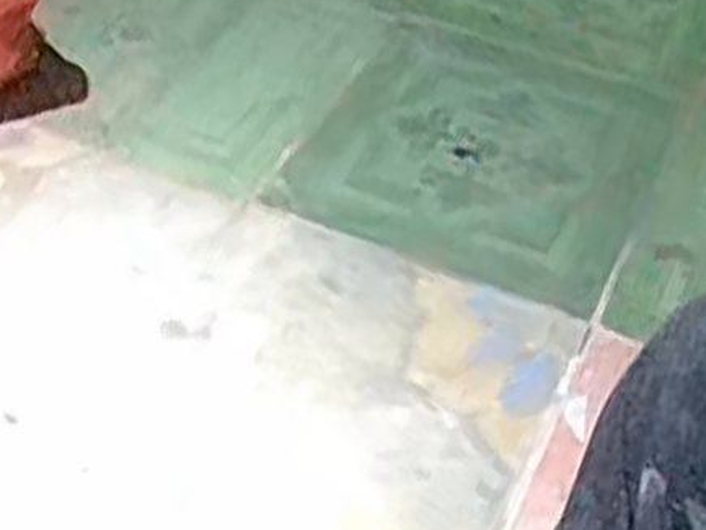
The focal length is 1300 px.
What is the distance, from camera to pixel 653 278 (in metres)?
1.289

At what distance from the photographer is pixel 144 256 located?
4.530 ft

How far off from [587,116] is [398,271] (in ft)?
1.110

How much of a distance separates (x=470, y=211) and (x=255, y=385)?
372 mm

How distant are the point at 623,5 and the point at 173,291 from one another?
788mm

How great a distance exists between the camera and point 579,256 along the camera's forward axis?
145.9 cm

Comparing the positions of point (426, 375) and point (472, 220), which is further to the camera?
point (472, 220)

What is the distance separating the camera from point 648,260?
4.223ft

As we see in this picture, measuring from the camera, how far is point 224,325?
1291 mm

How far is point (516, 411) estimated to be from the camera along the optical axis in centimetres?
122.7

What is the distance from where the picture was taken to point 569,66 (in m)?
1.585

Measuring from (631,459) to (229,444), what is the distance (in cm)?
71.2

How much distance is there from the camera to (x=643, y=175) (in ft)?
4.834

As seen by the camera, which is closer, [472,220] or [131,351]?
[131,351]

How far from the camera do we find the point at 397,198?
145.7 centimetres

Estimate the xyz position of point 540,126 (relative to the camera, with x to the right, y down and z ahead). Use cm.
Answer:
(21.7, -16.0, 148.5)

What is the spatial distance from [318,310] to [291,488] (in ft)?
0.667

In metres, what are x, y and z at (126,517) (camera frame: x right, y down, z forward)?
(-0.193, 0.215, 1.159)

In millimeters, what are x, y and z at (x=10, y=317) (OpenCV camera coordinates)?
(-336, 50, 1325)

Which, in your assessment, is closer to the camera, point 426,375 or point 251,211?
point 426,375

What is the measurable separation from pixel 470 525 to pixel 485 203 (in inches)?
17.42
